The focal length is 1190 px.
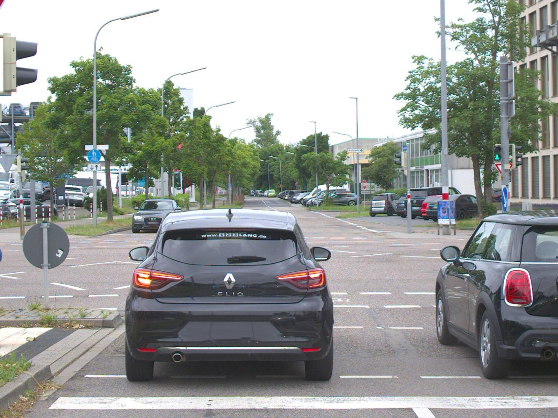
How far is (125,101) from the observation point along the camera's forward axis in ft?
173

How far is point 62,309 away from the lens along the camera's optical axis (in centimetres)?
1559

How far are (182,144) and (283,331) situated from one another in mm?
58000

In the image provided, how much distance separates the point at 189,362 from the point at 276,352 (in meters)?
0.69

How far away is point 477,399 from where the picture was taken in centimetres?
917

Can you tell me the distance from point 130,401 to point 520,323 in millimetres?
3136

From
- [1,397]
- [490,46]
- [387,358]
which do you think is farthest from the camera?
[490,46]

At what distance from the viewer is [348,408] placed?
8.75 metres

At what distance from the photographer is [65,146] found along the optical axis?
65.7 metres

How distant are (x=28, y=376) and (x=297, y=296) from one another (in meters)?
2.24

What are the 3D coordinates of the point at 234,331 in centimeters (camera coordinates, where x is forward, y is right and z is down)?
(914, -34, 93)

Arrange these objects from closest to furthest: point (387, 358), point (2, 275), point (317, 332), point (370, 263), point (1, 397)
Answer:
1. point (1, 397)
2. point (317, 332)
3. point (387, 358)
4. point (2, 275)
5. point (370, 263)

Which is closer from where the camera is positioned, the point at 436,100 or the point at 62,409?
the point at 62,409

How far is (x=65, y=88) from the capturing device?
5480cm

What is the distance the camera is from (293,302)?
9.14 meters

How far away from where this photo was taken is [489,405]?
29.2ft

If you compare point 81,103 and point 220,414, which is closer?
point 220,414

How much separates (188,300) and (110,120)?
147 ft

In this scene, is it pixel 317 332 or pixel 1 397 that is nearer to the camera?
pixel 1 397

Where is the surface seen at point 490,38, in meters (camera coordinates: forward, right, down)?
(54.03, 9.55, -7.64)

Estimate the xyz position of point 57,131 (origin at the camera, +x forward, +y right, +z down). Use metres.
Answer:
(65.13, -12.07, -4.22)

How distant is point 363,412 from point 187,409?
1.27 meters

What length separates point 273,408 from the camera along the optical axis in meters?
8.76
